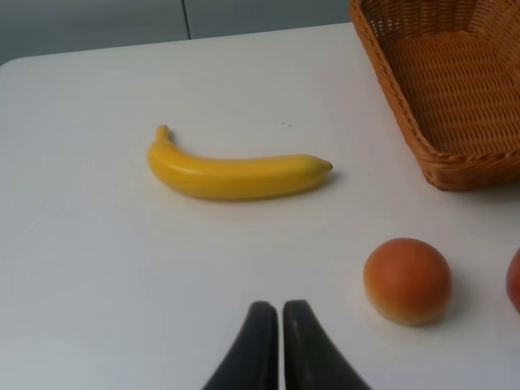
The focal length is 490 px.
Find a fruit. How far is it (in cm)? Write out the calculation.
Position in the image: (406, 279)
Opposite edges: (363, 281), (451, 281)
Span in pixels = 451 - 363 = 88 px
Real span ~ 6.5 cm
Depth = focal length * real span / span in pixels = 490 * 6.5 / 88 = 36.2 cm
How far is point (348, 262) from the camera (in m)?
0.431
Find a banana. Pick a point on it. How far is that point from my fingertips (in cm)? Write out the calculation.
Where the fingertips would meet: at (278, 317), depth ~ 12.4 cm
Banana: at (235, 172), depth ~ 45.6 cm
Ahead = object depth - fingertip depth = 45.6 - 12.4 = 33.2 cm
Right of the fingertips ~ -3.1 cm
Down from the fingertips ~ -5.3 cm
Straight-line distance = sqrt(ahead**2 + right**2 + down**2) = sqrt(33.2**2 + (-3.1)**2 + (-5.3)**2) = 33.8 cm
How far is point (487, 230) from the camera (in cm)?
44.9
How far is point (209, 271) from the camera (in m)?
0.427
